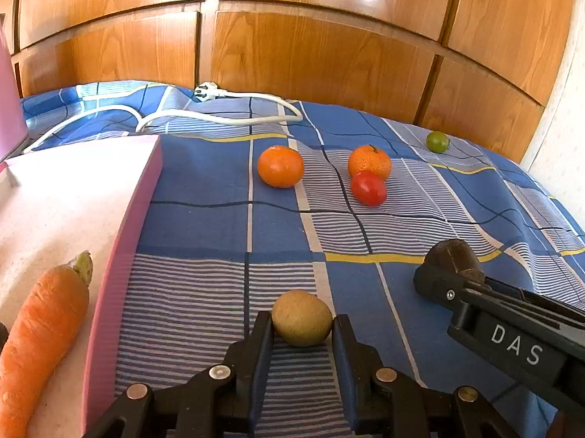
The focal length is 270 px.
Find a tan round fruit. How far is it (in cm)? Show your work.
Location: (302, 317)
Edges: (275, 301), (326, 337)
Size in pixels = √((326 - 275)² + (337 - 301)²) = 62 px
Physical size ≈ 2.7 cm
Distance from the camera = focal length × physical size / size in pixels = 270 × 2.7 / 62 = 11.8 cm
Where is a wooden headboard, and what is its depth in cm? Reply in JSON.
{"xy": [441, 34], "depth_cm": 31.8}
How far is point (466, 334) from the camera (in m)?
0.077
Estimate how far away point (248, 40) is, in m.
0.312
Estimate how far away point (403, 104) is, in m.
0.420
